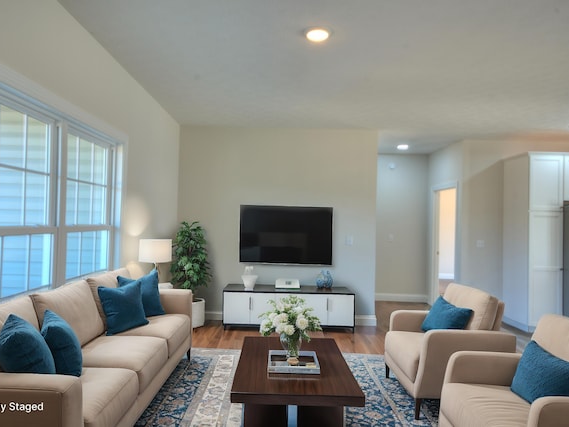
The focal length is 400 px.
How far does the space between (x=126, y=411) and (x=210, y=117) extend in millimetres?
3642

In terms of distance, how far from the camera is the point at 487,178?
19.1 feet

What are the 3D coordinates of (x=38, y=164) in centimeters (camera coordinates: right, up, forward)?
(-161, 32, 255)

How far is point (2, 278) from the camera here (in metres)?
2.26

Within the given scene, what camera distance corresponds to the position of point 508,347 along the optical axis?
108 inches

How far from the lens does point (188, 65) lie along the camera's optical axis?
3.30 meters

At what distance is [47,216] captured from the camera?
2.68 metres

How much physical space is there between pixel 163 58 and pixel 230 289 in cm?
286

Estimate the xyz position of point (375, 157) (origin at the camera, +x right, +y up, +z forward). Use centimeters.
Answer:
(124, 77, 547)

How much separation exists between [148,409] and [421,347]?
6.33ft

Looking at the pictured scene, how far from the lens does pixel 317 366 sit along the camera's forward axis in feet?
8.00

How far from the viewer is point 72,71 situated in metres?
2.69

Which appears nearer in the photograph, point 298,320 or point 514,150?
point 298,320

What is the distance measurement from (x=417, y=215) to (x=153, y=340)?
5486mm

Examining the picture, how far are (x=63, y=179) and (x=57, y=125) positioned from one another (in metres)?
0.38

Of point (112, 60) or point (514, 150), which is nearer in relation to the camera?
point (112, 60)

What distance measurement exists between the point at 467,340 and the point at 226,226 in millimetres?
3434

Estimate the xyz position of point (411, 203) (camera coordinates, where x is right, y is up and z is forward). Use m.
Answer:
(2.23, 0.18, 7.06)

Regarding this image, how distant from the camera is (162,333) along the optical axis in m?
2.93

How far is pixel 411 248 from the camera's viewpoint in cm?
704

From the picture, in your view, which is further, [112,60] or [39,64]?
[112,60]

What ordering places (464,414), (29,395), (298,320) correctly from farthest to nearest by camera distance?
(298,320) → (464,414) → (29,395)

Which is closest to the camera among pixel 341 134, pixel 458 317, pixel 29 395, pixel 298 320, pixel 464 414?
pixel 29 395
